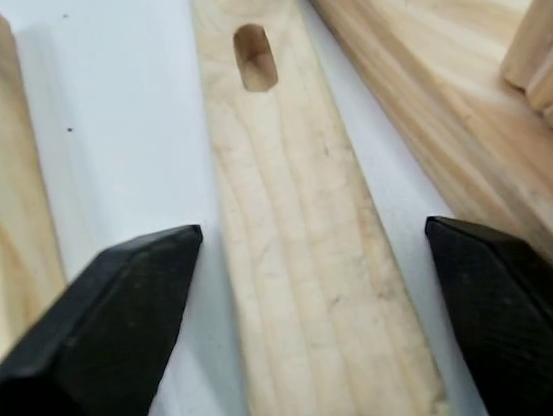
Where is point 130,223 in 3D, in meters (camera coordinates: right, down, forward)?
(-0.049, 0.005, 0.110)

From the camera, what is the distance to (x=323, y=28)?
0.137 metres

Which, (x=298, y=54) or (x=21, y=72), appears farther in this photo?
(x=21, y=72)

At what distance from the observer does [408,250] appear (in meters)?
0.095

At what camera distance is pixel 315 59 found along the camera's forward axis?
9.3 centimetres

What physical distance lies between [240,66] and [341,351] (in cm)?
8.5

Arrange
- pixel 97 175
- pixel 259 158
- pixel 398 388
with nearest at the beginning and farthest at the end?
pixel 398 388 → pixel 259 158 → pixel 97 175

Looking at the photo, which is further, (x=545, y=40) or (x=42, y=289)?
(x=42, y=289)

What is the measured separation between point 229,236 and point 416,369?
0.164ft

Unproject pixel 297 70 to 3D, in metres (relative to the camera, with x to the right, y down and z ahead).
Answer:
(0.006, -0.039, 0.092)

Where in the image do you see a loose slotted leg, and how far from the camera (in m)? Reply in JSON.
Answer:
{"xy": [291, 212], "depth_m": 0.077}

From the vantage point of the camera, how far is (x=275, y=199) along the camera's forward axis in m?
0.079

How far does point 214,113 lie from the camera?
93mm

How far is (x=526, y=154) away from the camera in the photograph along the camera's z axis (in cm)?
7.3

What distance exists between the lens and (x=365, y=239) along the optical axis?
0.235ft

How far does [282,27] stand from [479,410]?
118mm

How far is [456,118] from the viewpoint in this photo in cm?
8.4

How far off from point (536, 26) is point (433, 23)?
0.035m
